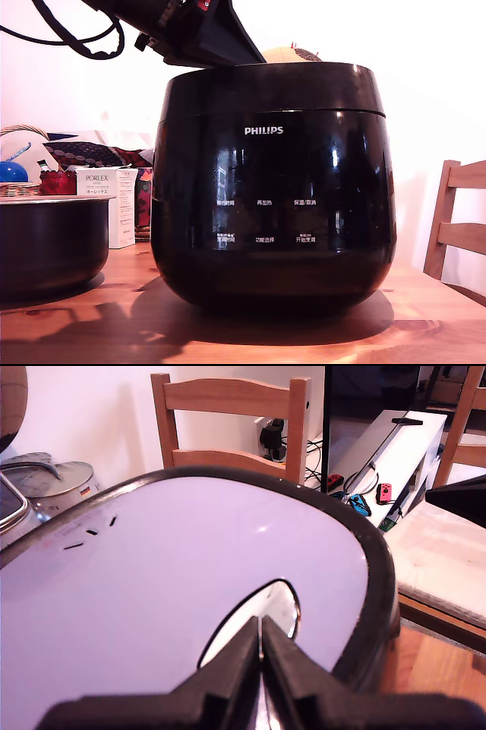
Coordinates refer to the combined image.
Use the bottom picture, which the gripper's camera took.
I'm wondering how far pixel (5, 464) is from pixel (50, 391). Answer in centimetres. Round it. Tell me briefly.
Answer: Best guess: 15 cm.
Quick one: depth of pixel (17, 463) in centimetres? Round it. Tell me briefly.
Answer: Somewhere near 43 cm.
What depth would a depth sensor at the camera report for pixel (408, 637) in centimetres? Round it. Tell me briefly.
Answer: 33 cm, roughly.
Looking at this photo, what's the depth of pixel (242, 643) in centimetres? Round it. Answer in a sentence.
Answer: I'd estimate 11 cm.
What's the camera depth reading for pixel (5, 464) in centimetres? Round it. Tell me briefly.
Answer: About 42 cm.
